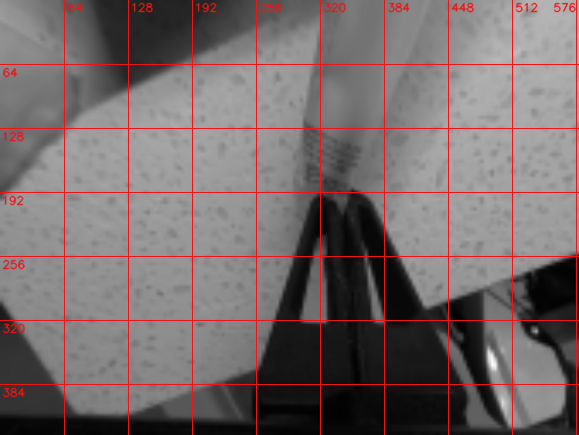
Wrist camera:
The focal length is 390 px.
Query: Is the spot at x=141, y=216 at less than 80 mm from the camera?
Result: no
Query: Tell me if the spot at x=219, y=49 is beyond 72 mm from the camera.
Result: yes
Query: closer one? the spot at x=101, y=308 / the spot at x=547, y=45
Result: The spot at x=547, y=45, it seems.
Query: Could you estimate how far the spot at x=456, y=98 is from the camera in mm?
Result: Around 133 mm.
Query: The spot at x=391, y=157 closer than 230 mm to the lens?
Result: yes
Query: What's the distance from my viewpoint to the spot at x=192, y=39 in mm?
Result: The depth is 138 mm.
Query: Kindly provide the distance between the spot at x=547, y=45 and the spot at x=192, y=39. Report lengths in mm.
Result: approx 120 mm
